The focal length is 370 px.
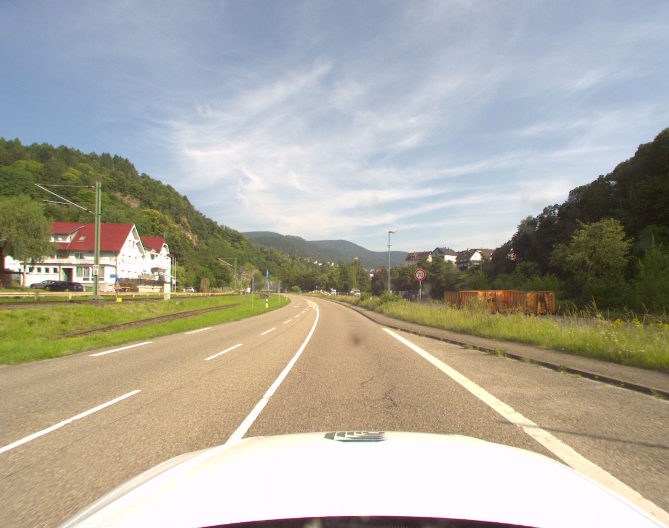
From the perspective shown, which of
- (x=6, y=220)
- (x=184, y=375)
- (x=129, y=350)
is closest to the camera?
(x=184, y=375)

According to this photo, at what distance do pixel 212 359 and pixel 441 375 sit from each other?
5.88m

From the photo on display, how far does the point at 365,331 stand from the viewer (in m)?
16.0

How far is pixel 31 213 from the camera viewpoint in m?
43.4

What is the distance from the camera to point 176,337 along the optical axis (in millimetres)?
15655

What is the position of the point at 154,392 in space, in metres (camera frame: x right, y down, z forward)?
(-3.07, 2.18, 6.34)

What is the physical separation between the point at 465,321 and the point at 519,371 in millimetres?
6989

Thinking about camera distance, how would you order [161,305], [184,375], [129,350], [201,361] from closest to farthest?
[184,375] < [201,361] < [129,350] < [161,305]

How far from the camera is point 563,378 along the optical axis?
629 cm

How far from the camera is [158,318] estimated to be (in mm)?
27101

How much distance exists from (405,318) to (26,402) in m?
16.5

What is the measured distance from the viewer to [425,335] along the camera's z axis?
1308 cm

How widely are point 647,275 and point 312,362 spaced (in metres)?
26.3

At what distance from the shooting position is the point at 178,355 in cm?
1041

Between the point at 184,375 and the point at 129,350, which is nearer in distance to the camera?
the point at 184,375

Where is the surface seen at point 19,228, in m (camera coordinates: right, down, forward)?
(-34.71, -3.69, 42.85)

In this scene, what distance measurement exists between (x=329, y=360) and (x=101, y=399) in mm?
4691

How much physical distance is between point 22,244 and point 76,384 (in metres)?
46.3

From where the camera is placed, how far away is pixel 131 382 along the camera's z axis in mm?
7197

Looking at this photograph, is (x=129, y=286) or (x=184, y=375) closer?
(x=184, y=375)

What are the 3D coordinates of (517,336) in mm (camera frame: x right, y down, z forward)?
(5352, 2099, 10425)

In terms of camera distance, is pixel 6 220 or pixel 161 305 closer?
pixel 161 305

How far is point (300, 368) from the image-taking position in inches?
318
